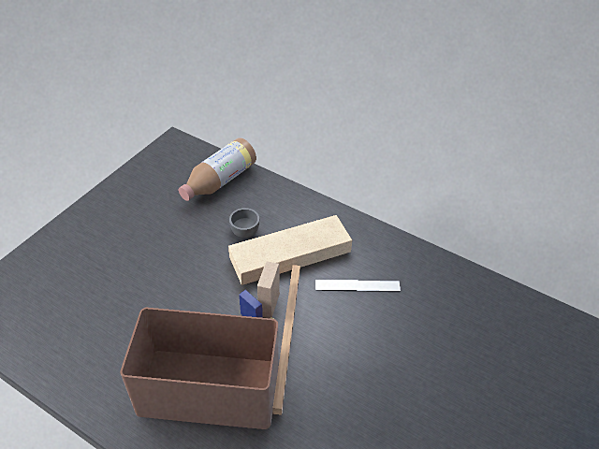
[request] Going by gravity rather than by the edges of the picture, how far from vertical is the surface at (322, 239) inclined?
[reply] around 90°
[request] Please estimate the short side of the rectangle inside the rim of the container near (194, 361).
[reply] around 0.109 meters
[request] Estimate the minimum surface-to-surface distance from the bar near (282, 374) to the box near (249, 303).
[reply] around 0.037 meters
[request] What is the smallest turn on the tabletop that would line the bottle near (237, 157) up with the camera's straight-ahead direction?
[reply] around 39°
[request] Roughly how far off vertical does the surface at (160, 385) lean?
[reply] around 0°
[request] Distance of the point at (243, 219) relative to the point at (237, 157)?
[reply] around 0.134 meters
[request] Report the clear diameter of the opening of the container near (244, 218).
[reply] around 0.049 meters
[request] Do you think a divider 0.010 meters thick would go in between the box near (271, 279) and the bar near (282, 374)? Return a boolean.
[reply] true
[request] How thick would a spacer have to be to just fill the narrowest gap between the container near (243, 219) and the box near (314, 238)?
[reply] around 0.031 meters
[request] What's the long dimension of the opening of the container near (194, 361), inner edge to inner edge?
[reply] around 0.197 meters
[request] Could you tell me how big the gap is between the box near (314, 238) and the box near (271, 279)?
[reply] around 0.029 meters
